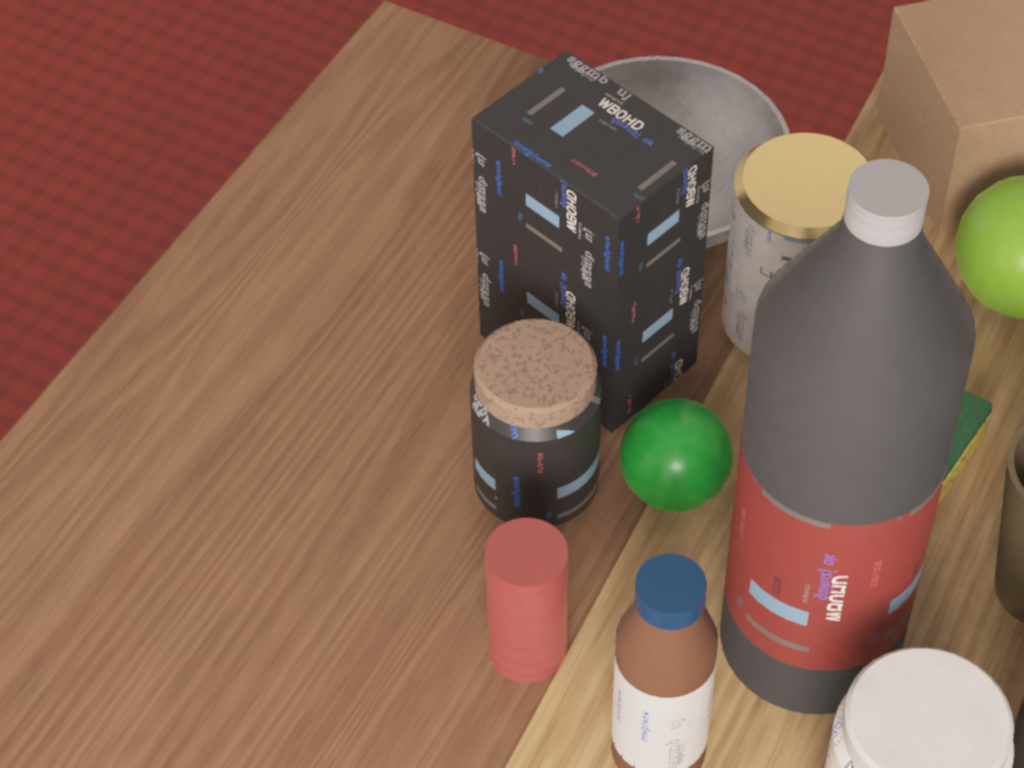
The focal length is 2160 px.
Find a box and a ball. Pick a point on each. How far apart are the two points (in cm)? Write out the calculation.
Box: pixel (594, 225), depth ≈ 101.9 cm
Ball: pixel (676, 455), depth ≈ 105.1 cm
Difference in the image plane ≈ 11.7 cm
Depth difference = 105.1 − 101.9 = 3.2 cm
Distance = √(difference in the image plane² + depth difference²) = √(11.7² + 3.2²) = 12.1 cm
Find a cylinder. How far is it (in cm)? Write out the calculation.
Position in the image: (527, 599)
Edge pixels: (487, 600), (567, 600)
Size in pixels = 567 − 487 = 80 px
Actual size ≈ 3.7 cm
Distance from the camera = focal length × actual size / size in pixels = 2160 × 3.7 / 80 = 99.9 cm
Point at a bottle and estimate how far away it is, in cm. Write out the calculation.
Position in the image: (843, 446)
Edge pixels: (744, 412), (947, 459)
Size in pixels = √((947 − 744)² + (459 − 412)²) = 208 px
Actual size ≈ 8.6 cm
Distance from the camera = focal length × actual size / size in pixels = 2160 × 8.6 / 208 = 89.3 cm
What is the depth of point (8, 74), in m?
2.662
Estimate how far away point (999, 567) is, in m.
1.039
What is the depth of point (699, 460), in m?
1.053
